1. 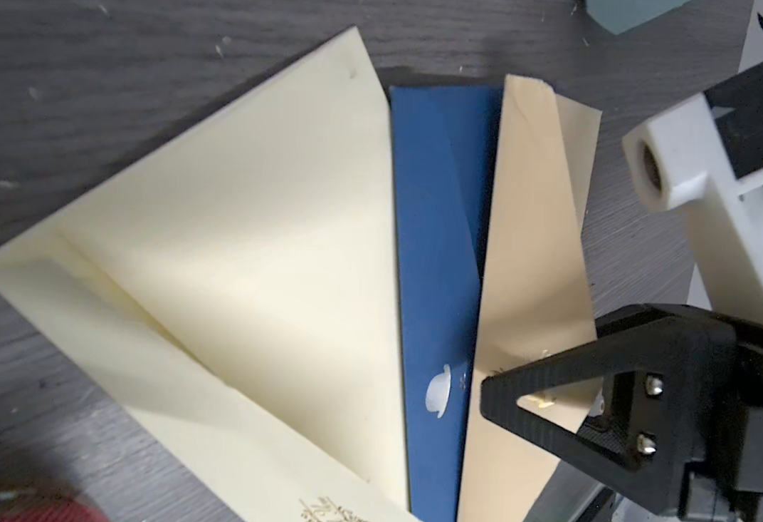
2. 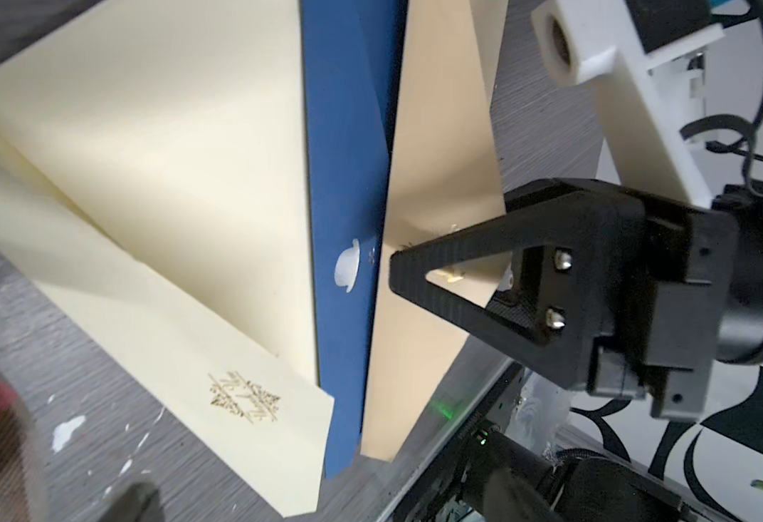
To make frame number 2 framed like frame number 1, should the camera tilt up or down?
Up.

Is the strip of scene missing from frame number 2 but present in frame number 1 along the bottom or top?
Top.

